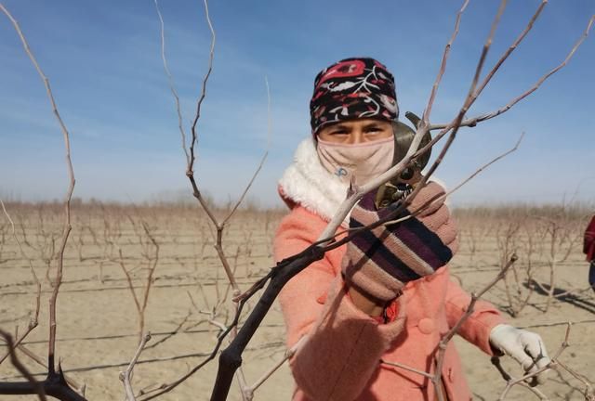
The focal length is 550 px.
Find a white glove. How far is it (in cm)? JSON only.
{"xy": [522, 348], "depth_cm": 110.1}
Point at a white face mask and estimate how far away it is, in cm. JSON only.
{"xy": [356, 159], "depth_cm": 114.1}
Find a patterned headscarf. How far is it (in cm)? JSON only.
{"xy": [352, 93], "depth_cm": 120.0}
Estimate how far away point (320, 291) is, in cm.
99.3
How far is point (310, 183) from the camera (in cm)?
116.3
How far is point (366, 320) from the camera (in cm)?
80.9
